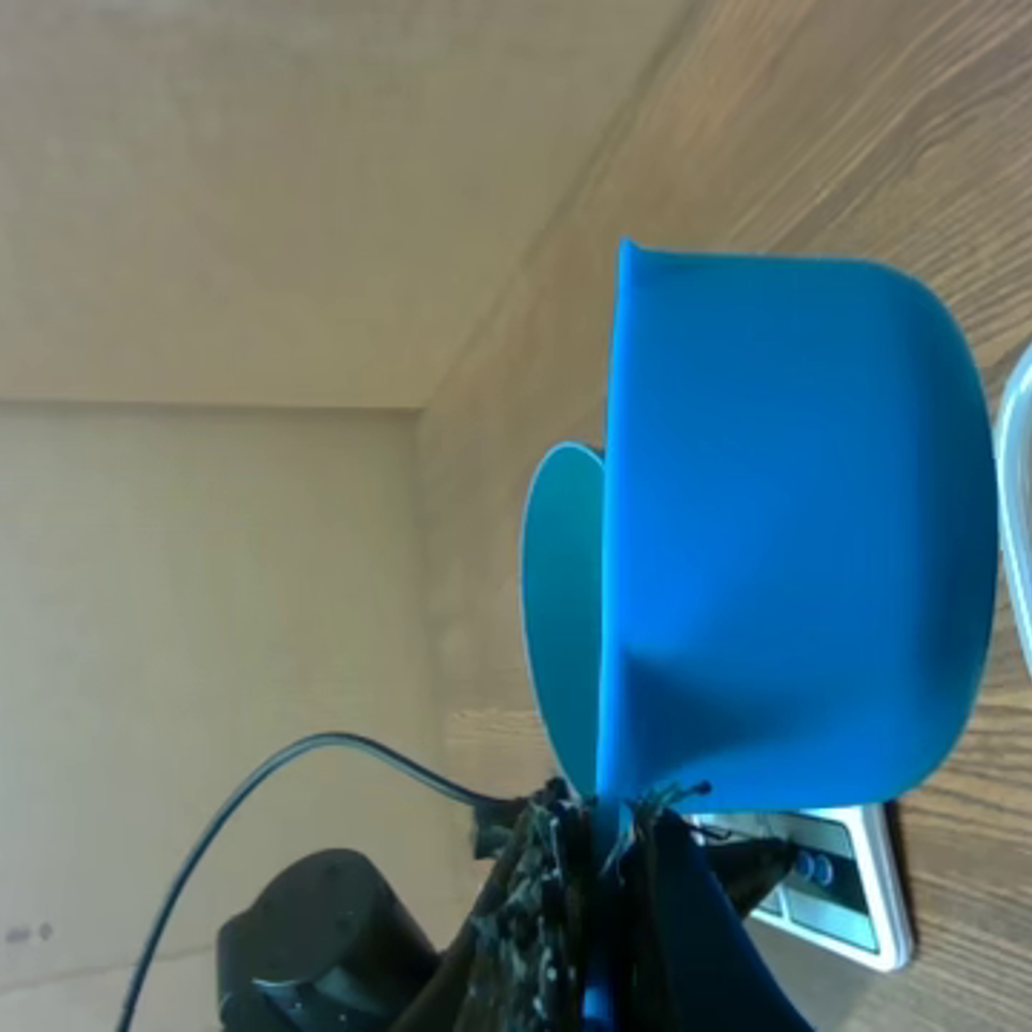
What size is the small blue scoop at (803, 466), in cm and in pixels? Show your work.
Actual size: about 6.2 cm
Opposite edges: (780, 810), (817, 258)
Size in pixels = sqrt((817 - 780)^2 + (810 - 258)^2) = 553 px
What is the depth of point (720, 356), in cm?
9.7
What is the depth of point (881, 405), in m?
0.097
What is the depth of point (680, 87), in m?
0.519
